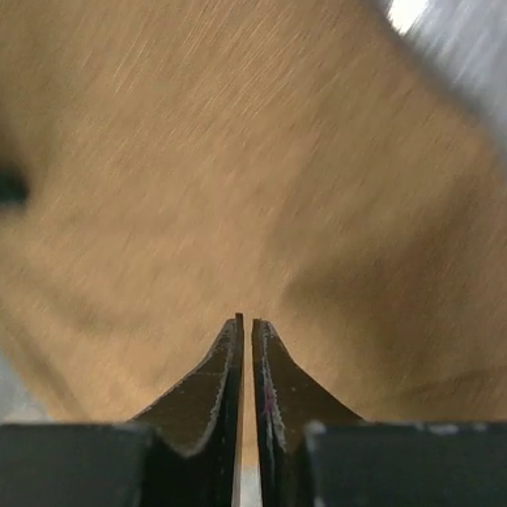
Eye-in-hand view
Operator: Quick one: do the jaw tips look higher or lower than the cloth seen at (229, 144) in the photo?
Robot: lower
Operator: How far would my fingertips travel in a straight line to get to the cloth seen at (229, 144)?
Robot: 5.6 centimeters
